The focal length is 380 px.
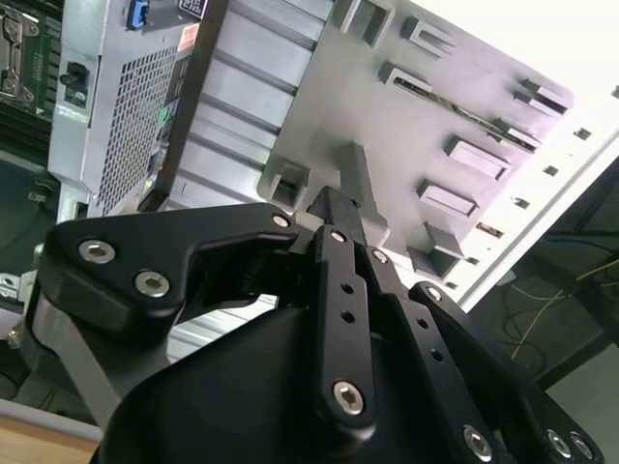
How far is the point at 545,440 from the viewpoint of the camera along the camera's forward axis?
0.080 metres

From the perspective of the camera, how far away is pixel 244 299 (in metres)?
0.113

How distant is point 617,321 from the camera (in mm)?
1206

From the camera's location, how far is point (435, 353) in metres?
0.088

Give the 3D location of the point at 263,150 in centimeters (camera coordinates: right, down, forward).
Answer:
(-4.2, -7.5, 36.3)

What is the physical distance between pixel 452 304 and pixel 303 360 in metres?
0.064

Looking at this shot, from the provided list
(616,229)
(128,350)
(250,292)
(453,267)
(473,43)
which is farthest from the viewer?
(616,229)

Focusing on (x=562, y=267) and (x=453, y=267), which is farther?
(x=562, y=267)

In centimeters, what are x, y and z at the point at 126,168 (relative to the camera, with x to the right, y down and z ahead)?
(-12.7, -4.2, 26.5)

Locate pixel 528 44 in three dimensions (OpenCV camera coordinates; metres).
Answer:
(0.178, -0.149, 0.306)

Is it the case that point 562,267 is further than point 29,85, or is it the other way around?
point 562,267

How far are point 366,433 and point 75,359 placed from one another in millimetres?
54

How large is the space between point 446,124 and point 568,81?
4.12 inches

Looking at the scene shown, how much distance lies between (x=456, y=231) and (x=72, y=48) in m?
0.352

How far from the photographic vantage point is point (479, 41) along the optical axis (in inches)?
11.81

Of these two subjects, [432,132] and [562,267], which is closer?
[432,132]

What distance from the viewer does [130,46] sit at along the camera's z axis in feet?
0.620

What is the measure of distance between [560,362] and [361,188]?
6.278ft

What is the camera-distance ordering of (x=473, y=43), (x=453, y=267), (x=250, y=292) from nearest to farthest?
(x=250, y=292) → (x=473, y=43) → (x=453, y=267)

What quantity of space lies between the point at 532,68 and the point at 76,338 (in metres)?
0.369

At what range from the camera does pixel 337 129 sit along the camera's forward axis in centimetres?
34.3

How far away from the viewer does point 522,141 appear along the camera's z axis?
0.323 metres

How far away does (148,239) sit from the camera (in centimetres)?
8.3
